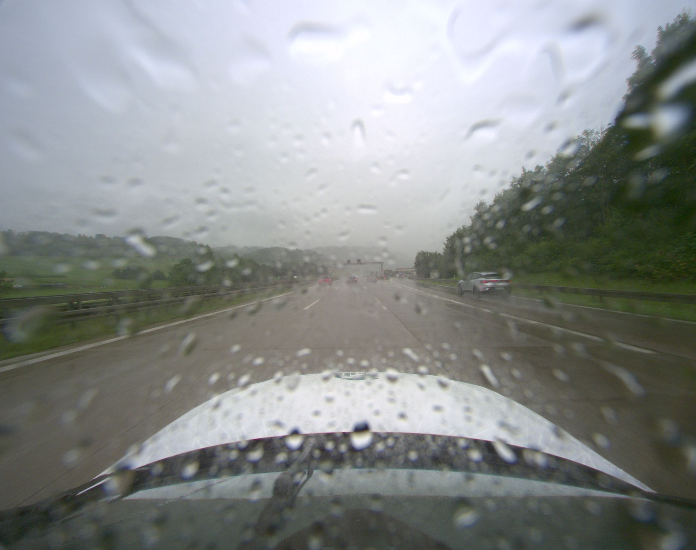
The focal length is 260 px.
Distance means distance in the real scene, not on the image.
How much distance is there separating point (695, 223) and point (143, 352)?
77.5ft

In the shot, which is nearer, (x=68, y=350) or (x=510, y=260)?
(x=68, y=350)

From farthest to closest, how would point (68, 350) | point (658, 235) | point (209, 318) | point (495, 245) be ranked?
point (495, 245) → point (658, 235) → point (209, 318) → point (68, 350)

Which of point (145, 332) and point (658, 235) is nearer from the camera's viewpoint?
point (145, 332)

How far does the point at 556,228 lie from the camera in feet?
112

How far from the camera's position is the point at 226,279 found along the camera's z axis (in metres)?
77.4

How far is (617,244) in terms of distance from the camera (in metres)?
17.1

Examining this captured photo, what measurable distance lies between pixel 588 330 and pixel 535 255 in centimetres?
1933

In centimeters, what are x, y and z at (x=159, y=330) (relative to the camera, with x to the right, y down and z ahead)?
(-610, 178, 821)

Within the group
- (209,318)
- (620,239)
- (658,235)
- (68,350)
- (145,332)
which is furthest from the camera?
(620,239)

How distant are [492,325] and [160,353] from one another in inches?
337

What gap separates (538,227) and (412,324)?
3524cm

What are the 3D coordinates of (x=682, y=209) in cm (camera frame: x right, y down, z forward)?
(1865, -355, 1474)

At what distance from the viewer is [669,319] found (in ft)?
26.9

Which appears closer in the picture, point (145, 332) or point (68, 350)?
point (68, 350)

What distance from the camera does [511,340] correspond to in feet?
19.7

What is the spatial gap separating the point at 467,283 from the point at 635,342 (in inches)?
453

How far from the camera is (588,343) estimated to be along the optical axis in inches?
218

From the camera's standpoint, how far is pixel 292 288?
30856 mm

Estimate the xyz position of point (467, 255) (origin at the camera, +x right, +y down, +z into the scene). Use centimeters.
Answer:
(1970, -304, 4479)

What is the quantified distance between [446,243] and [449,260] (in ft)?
16.3

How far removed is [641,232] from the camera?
16.5 m

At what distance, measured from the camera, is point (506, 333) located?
6.64 m
